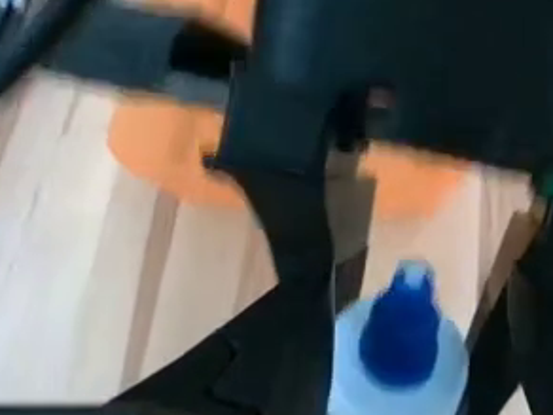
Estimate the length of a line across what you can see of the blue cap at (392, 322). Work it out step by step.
Actual span ≈ 1.2 cm
Endpoints: (368, 320), (438, 327)
Span in the image = √((438 − 368)² + (327 − 320)²) = 70 px
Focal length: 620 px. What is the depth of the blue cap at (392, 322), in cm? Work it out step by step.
Distance = focal length × actual span ÷ span in the image = 620 × 1.2 ÷ 70 = 10.6 cm
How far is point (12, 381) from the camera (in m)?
0.33
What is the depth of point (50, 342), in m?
0.34
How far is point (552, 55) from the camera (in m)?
0.07
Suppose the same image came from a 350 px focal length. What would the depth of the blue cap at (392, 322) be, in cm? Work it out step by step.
Distance = focal length × actual span ÷ span in the image = 350 × 1.2 ÷ 70 = 6.0 cm
